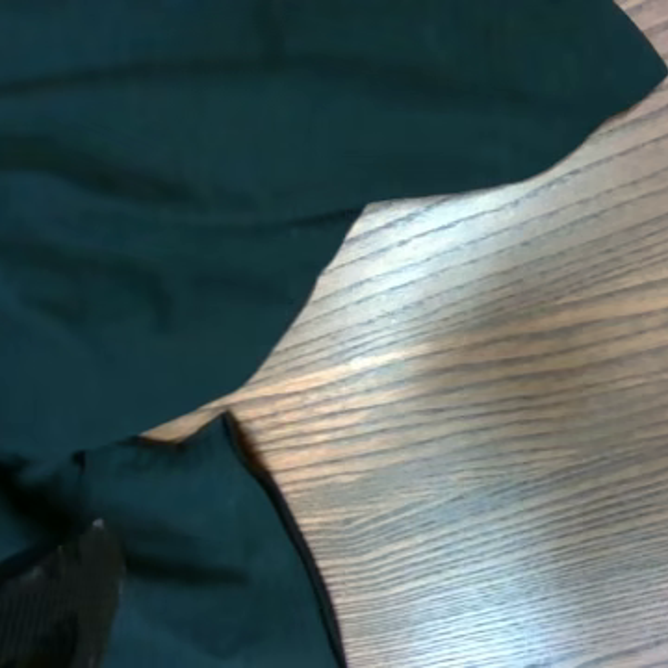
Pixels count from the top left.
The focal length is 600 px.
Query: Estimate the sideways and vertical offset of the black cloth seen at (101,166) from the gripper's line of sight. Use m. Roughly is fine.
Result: left by 0.14 metres; up by 0.02 metres
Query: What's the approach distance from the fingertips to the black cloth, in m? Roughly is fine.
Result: 0.22 metres
